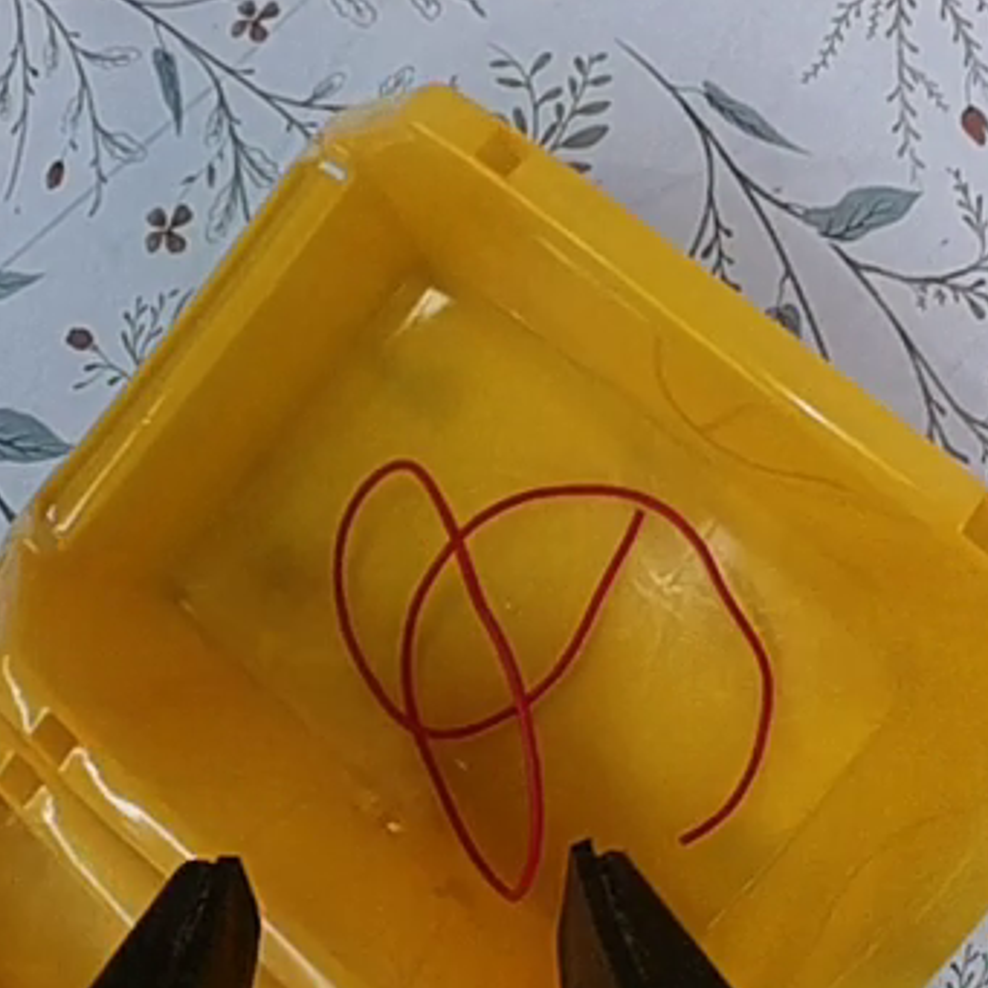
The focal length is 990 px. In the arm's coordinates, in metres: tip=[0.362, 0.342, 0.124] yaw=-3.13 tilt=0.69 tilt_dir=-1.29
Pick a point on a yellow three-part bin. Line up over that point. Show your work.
Yellow three-part bin: at (140, 702)
Where the gripper would land: (509, 754)
Offset right in the image ≈ -0.058 m
Offset up in the image ≈ 0.016 m
Image right, in the arm's axes = (cos(yaw), sin(yaw)) = (cos(-3.13), sin(-3.13)) = (-1.000, -0.012)
Image up, in the arm's axes = (-sin(yaw), cos(yaw)) = (0.012, -1.000)
Move = offset right × image right + offset up × image up = -0.058 × (-1.000, -0.012) + 0.016 × (0.012, -1.000) = (0.058, -0.015) m
Target = tip + move = (0.362, 0.342) + (0.058, -0.015) = (0.420, 0.327) m
Distance to move = √(0.058² + (-0.015)²) = 0.060 m
Lined up before moving (within 0.02 m)? 0.060 ≥ 0.02, so no
